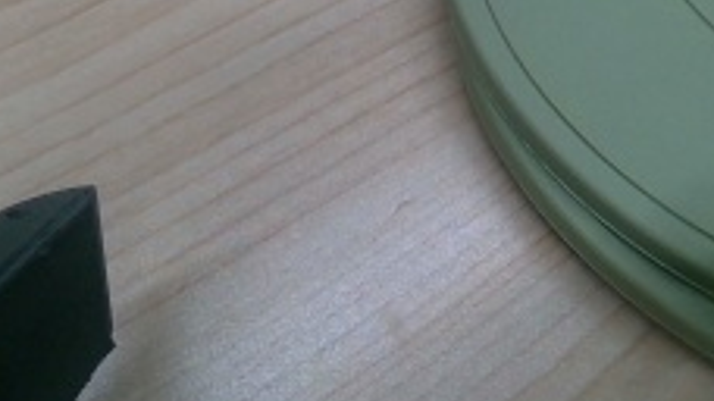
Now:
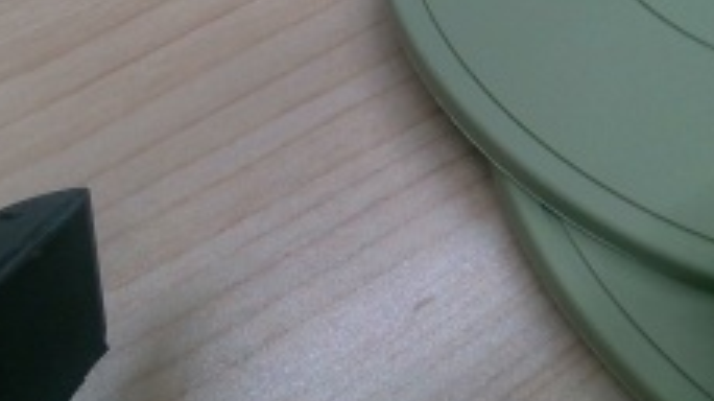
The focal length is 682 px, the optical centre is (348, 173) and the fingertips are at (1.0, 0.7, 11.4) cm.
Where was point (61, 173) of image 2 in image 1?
[54, 99]
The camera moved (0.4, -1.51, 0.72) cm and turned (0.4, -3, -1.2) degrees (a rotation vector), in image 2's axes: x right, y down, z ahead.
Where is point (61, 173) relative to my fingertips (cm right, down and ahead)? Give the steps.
In image 1: (54, 99)
Lens distortion: small
With the camera's turn undone = (54, 99) rotated by (-0.4, 3, 1.2) degrees = (97, 100)
Disparity in y = 100 - 173 = -73 px
Pixels from centre = 100 - 173 = -73 px
Depth = (focal length · move down - pixels from centre · move ahead) / disparity = (682 · (-1.51) - (-73) · 0.72) / (-73) = (-1029.82 - (-52.56)) / (-73) = -977.26 / (-73) = 13.4 cm
Right of the camera = (x - centre x) · depth / focal length = (61 - 348) · 13.4 / 682 = -5.6 cm
Down from the camera = (y - centre y) · depth / focal length = (173 - 173) · 13.4 / 682 = 0.0 cm
From the fingertips = (right, down, depth) - fingertips = (-5.6, 0.0, 13.4) - (1.0, 0.7, 11.4) = (-6.6, -0.7, 2.0) cm
Between the fingers? no
